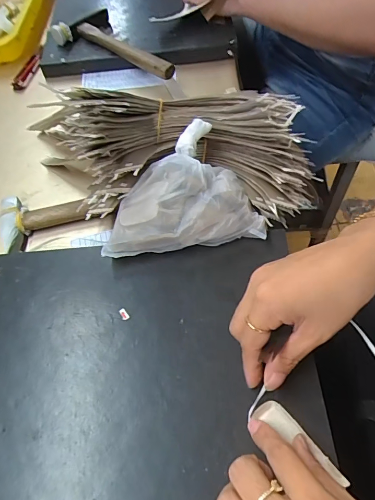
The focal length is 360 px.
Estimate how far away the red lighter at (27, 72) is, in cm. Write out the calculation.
Edges: (40, 56), (13, 90)
Real span ~ 6.9 cm
Span in pixels = sqrt((40 - 13)**2 + (90 - 56)**2) = 43 px
Distance = focal length * real span / span in pixels = 360 * 6.9 / 43 = 57.8 cm
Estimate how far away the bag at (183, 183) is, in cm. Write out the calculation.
Edges: (110, 231), (266, 230)
Real span ~ 16.0 cm
Span in pixels = sqrt((266 - 110)**2 + (231 - 230)**2) = 156 px
Distance = focal length * real span / span in pixels = 360 * 16.0 / 156 = 36.9 cm
